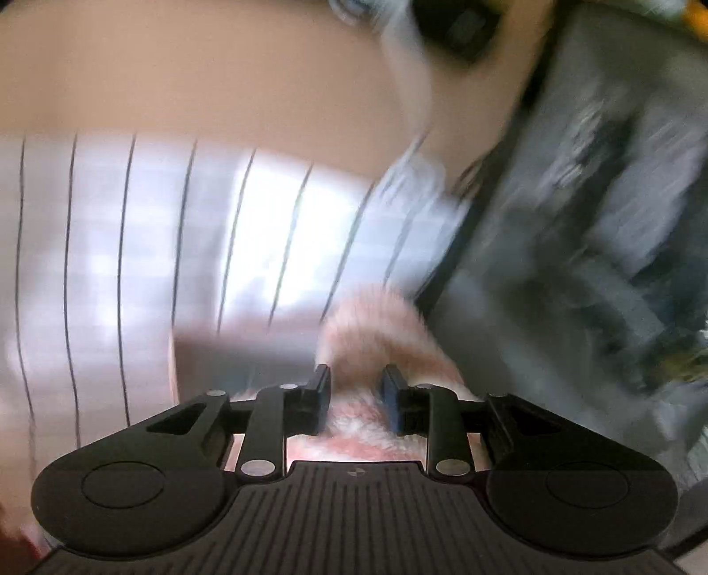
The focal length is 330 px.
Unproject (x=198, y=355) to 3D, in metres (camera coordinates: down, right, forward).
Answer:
(0.044, -0.116, 0.216)

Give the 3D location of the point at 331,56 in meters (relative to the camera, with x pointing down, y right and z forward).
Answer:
(-0.178, -0.020, 0.200)

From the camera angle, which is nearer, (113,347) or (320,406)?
(320,406)

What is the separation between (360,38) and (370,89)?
45 mm

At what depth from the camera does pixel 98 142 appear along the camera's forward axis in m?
0.15

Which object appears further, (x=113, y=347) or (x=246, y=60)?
(x=113, y=347)

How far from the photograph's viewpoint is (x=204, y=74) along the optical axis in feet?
0.55

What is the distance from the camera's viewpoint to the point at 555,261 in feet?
0.67

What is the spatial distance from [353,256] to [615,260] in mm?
202

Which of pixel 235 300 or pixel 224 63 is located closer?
pixel 224 63

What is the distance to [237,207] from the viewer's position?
0.770 feet

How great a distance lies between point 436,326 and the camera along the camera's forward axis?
29.6cm

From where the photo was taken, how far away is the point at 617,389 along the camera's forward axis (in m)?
0.17

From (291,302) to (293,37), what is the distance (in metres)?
0.21

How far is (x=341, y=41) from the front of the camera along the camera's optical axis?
0.19m

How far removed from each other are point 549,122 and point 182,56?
26.3 cm

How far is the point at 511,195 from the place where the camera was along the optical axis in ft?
0.74

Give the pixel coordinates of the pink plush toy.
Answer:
(376, 336)
